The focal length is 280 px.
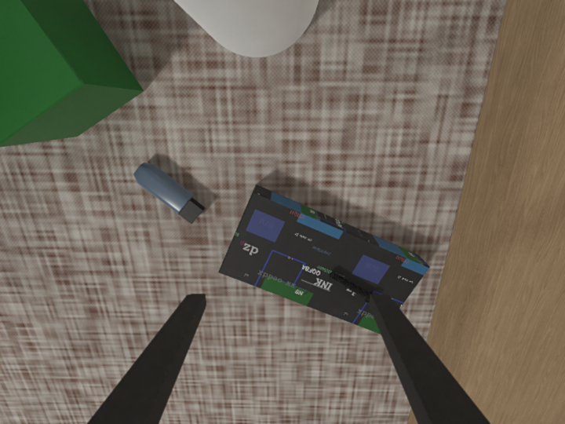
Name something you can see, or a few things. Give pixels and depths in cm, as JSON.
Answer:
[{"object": "cube", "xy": [56, 71], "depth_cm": 13.4}, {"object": "bolt", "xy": [351, 286], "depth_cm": 21.6}, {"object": "plug", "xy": [168, 191], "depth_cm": 20.5}, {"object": "box", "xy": [308, 254], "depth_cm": 21.5}]

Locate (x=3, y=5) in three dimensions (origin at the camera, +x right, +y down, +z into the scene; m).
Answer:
(-0.125, -0.092, 0.125)

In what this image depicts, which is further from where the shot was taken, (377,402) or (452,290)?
(452,290)

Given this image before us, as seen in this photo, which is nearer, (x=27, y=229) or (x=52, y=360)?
(x=27, y=229)

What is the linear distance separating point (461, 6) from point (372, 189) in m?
0.13

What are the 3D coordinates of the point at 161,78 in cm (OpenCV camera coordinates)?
(-8.3, -9.1, 19.2)

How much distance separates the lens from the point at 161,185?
204 mm

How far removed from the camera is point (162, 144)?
0.21 m

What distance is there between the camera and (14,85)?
137 millimetres

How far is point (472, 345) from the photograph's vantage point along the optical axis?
1110 millimetres

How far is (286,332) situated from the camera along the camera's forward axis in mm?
268

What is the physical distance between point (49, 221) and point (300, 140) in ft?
0.71

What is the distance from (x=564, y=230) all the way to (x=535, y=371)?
64.4cm

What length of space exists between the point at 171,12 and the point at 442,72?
0.18 metres

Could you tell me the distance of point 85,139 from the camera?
207 mm

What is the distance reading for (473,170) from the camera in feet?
2.85

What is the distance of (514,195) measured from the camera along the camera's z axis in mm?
894
